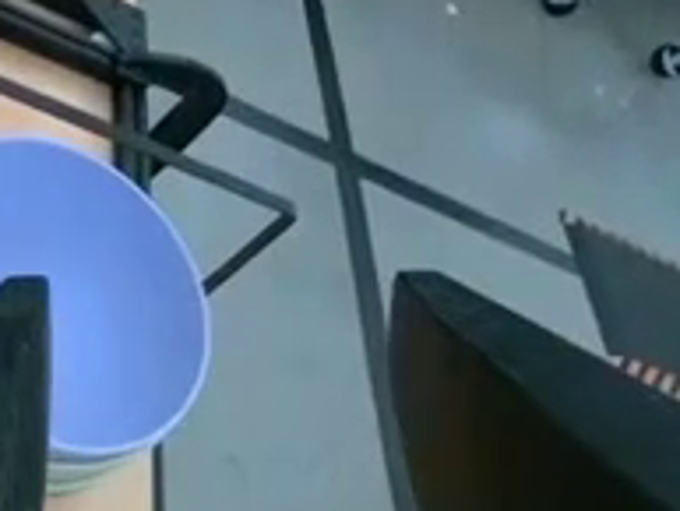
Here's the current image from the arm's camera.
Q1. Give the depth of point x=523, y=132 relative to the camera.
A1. Roughly 3313 millimetres from the viewpoint.

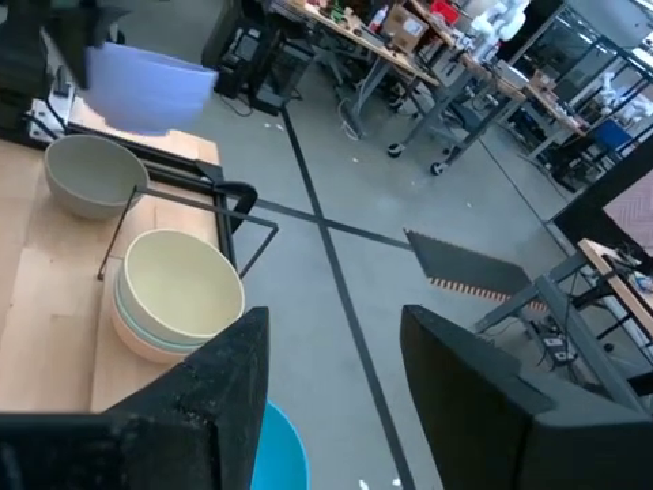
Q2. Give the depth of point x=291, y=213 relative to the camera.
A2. Roughly 2567 millimetres from the viewpoint.

